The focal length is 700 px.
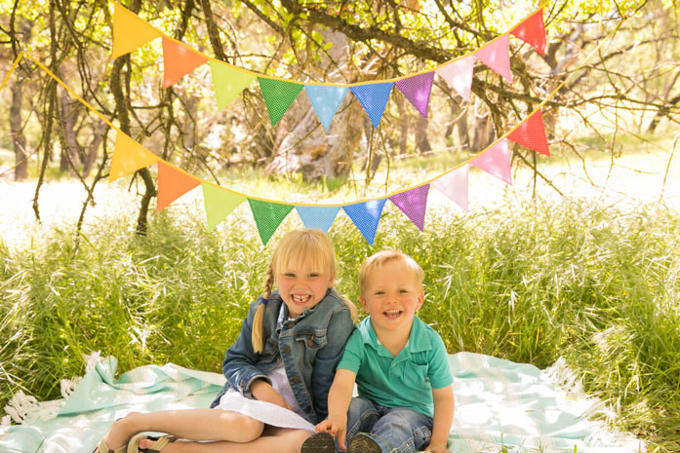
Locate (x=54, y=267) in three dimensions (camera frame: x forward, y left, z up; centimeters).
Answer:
(402, 161, -23)

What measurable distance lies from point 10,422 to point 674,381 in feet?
9.80

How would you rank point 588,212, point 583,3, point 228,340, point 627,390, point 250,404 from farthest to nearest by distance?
1. point 583,3
2. point 588,212
3. point 228,340
4. point 627,390
5. point 250,404

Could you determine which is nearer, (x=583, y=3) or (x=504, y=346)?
(x=504, y=346)

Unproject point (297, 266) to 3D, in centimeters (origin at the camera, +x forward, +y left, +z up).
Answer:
(266, 16, -15)

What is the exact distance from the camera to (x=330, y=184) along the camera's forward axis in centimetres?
788

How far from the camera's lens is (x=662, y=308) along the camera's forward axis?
3.38 metres

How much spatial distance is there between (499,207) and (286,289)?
114 inches

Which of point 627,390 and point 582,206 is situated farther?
point 582,206

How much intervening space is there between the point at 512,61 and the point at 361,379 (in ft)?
7.98

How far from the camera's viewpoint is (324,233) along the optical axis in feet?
9.52

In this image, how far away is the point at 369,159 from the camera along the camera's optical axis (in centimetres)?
433

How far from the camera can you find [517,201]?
5.82 meters

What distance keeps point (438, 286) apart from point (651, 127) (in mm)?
5365

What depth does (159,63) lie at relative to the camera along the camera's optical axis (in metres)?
6.67

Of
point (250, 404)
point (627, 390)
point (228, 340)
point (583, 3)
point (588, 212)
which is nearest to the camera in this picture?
point (250, 404)

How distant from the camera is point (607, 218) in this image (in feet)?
14.7

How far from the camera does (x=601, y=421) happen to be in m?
2.98

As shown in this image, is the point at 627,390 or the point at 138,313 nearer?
the point at 627,390

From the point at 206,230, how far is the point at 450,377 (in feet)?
8.14

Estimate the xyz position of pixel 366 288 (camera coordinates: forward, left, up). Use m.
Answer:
(2.71, -0.10, -0.24)

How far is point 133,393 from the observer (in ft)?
11.0

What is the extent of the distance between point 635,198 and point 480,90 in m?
1.45
